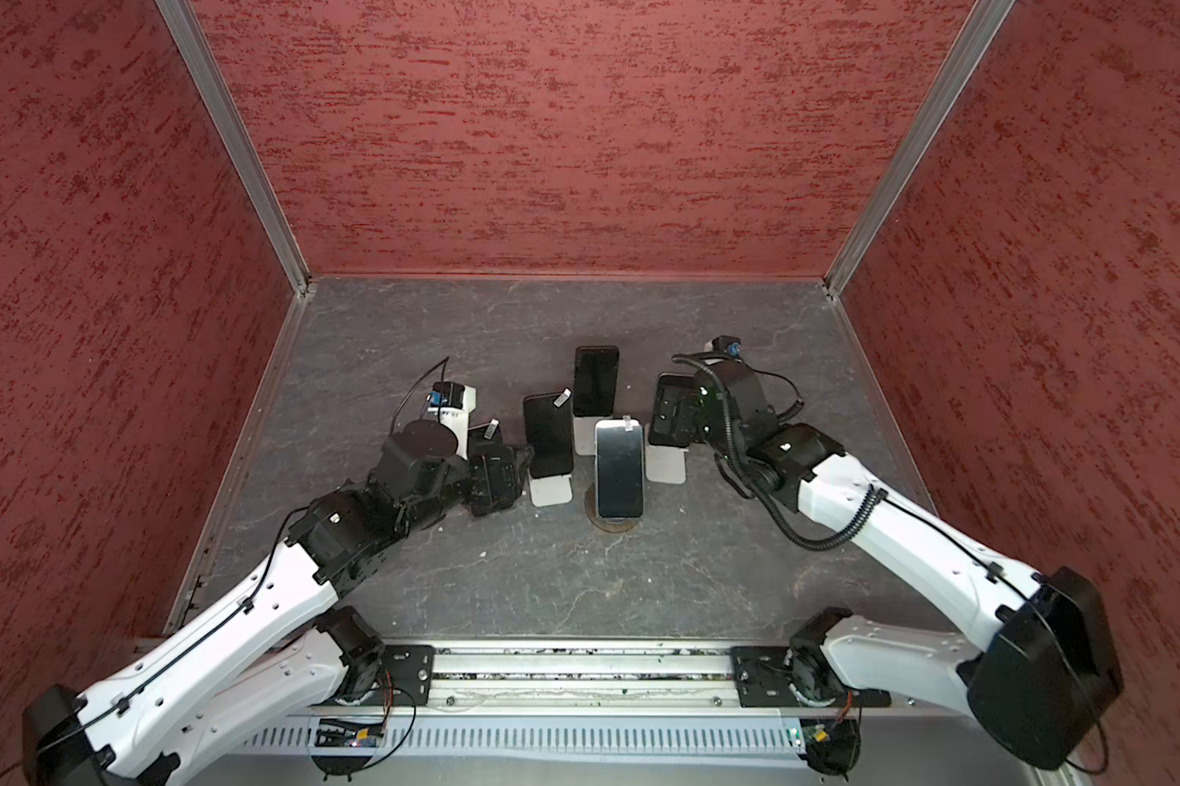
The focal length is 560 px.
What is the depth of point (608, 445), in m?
0.852
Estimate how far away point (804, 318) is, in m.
1.179
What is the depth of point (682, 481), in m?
0.934
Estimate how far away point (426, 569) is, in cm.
84.7
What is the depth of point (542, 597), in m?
0.825
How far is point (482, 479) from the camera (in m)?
0.647
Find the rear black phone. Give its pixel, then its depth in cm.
(595, 366), 107.3 cm
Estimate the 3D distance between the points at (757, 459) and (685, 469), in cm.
37.0
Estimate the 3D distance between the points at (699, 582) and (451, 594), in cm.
37.0
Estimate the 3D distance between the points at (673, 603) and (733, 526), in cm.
15.9
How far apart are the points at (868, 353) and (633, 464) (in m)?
0.645
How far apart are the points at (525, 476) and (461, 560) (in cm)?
25.0
